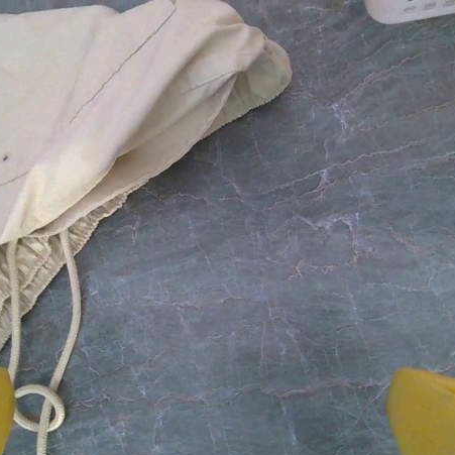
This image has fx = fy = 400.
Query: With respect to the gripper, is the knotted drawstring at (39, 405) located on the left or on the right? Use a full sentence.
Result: In the photo, the knotted drawstring at (39, 405) is found to the left of the gripper.
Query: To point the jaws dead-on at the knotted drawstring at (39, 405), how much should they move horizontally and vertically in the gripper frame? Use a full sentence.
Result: To line the gripper up with the knotted drawstring at (39, 405) in its own frame, it should move 10.4 centimeters to the left and 13.5 centimeters down.
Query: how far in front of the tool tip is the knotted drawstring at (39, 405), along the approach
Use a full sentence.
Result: The along-axis distance from the fingertips to the knotted drawstring at (39, 405) works out to 11.2 centimeters.
